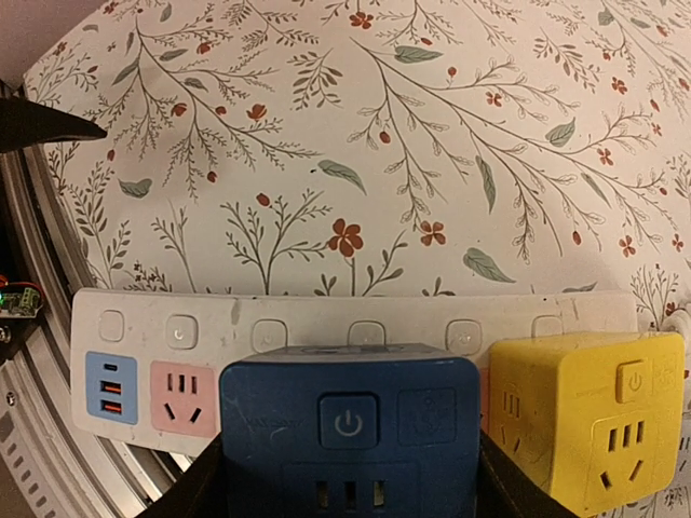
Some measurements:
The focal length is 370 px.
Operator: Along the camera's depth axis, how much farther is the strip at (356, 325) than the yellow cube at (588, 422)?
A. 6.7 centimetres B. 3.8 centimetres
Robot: A
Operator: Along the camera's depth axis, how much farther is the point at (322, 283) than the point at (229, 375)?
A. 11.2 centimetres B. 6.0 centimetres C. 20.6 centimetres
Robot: A
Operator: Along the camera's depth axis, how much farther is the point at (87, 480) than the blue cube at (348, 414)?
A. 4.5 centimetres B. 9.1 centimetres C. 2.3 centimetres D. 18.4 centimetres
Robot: B
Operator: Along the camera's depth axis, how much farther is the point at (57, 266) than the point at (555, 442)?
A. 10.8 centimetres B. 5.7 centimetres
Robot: A
